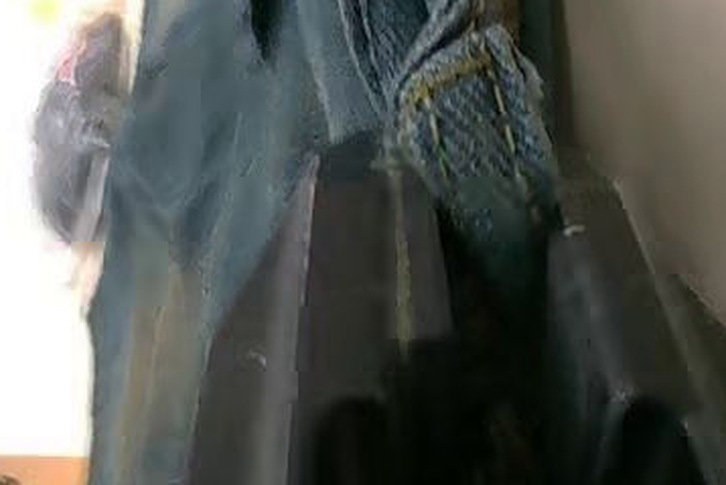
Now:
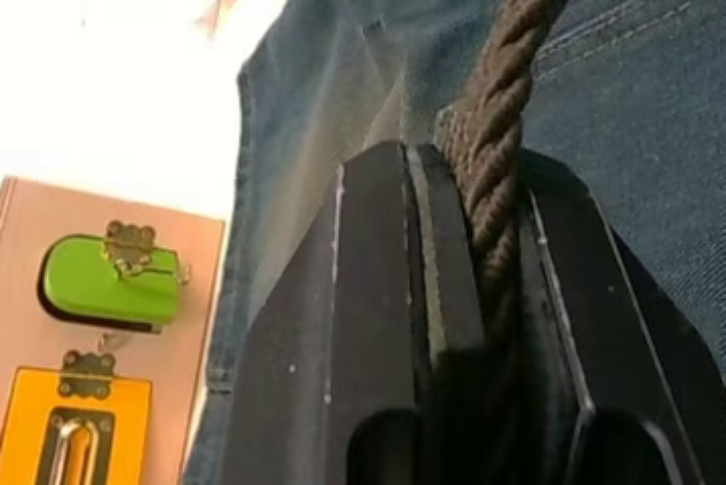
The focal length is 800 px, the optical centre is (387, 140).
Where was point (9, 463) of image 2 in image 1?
out of view
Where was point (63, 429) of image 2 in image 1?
out of view
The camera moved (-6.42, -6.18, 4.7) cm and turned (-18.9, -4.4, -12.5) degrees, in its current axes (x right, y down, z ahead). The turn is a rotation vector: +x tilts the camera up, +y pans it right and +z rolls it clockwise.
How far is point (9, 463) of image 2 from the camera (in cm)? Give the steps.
In image 1: out of view, so can't triangulate
Depth by eye ≈ 39.7 cm
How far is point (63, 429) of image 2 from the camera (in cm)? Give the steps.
In image 1: out of view, so can't triangulate
Depth by eye ≈ 41.0 cm
